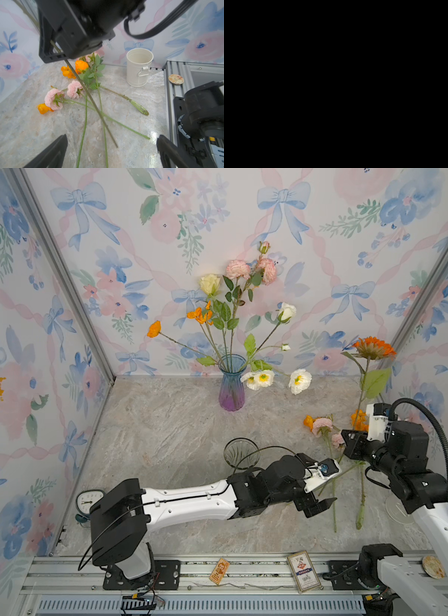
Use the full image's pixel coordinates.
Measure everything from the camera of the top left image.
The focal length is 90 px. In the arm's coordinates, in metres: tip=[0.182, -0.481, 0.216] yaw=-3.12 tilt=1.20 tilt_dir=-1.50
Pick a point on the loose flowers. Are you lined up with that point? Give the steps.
Loose flowers: pixel (74, 89)
Where the gripper would land if lowered vertically: (121, 162)
Offset right in the picture ≈ -0.167 m
Offset up in the picture ≈ 0.218 m
Picture right, in the arm's axes = (cos(yaw), sin(yaw)) = (cos(-3.12), sin(-3.12)) = (-1.000, -0.022)
Picture up, in the arm's axes = (-sin(yaw), cos(yaw)) = (0.022, -1.000)
Move = offset right × picture right + offset up × picture up = -0.167 × (-1.000, -0.022) + 0.218 × (0.022, -1.000) = (0.172, -0.214) m
Target = tip + move = (0.182, -0.481) + (0.172, -0.214) = (0.354, -0.695) m
Length of the move = √(0.172² + (-0.214)²) = 0.275 m
Lined up (within 0.02 m)? 0.275 ≥ 0.02, so no
